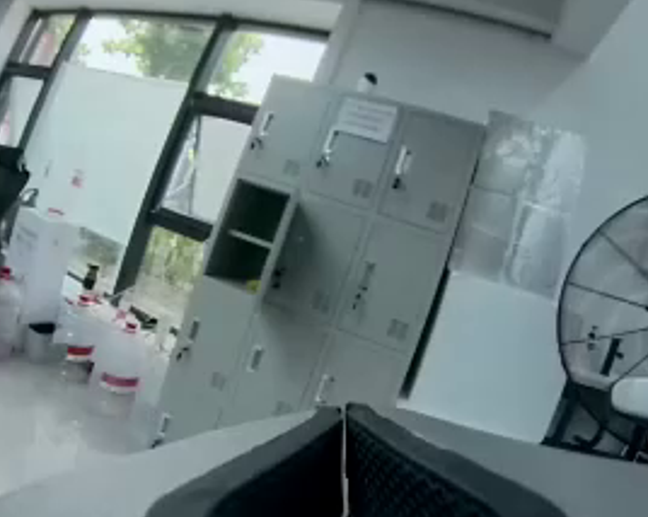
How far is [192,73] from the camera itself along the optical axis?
2.244 metres

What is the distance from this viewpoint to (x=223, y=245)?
4.910 feet

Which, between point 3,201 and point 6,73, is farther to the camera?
point 6,73

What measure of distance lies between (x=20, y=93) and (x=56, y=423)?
3237 millimetres

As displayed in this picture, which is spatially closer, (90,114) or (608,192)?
(608,192)

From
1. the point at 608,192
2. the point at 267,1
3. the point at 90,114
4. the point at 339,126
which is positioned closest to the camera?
the point at 339,126

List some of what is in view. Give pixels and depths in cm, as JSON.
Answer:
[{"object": "lockers", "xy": [356, 259], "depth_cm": 131.8}]

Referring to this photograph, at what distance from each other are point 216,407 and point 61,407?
3.075 feet

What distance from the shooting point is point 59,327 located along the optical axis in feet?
6.041

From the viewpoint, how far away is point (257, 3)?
203.8cm

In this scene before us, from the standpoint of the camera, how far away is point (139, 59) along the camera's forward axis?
8.181 ft

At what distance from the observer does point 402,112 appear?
1304 mm

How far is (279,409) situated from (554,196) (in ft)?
4.373

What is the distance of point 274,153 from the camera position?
4.596 feet

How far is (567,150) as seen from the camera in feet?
4.083

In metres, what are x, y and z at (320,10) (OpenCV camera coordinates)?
(-0.027, -1.513, 1.946)

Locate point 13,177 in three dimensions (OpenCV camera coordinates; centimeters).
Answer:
(-220.3, -53.1, 210.1)

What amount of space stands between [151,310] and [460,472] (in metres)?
2.605
